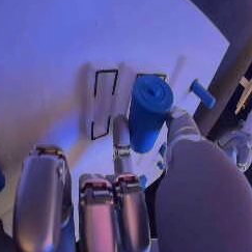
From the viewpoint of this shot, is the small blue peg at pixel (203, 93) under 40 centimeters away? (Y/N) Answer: Y.
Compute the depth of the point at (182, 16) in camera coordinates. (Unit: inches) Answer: 5.0 inches.
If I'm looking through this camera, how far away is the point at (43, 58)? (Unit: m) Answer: 0.080 meters.
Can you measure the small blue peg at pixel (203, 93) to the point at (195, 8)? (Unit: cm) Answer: 10.2 centimeters.
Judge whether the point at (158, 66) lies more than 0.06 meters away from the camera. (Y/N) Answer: Y.
